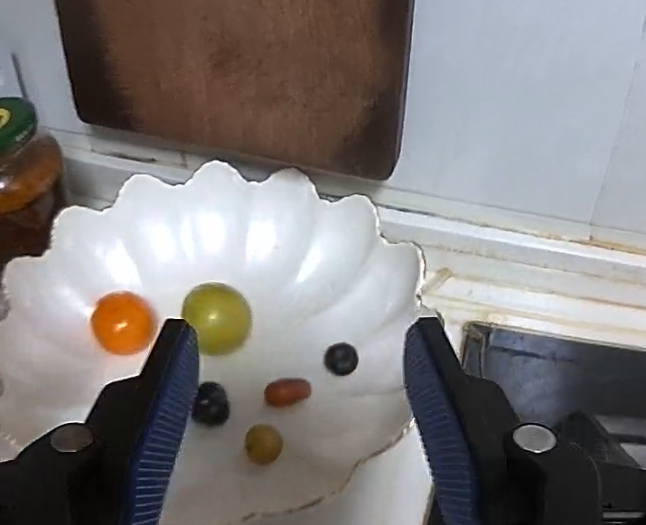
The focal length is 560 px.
The distance from the camera to the green fruit at (214, 317) is 34.6 centimeters.
Checking the blueberry at (341, 358) against point (156, 244), the one with less depth is the blueberry at (341, 358).
The camera's distance to the white scalloped bowl at (357, 248) comes out to 40.2 centimeters.
The depth of the small red fruit at (289, 392) is 34.1 centimeters.
The orange fruit at (122, 322) appears at a camera distance of 35.5 centimeters.
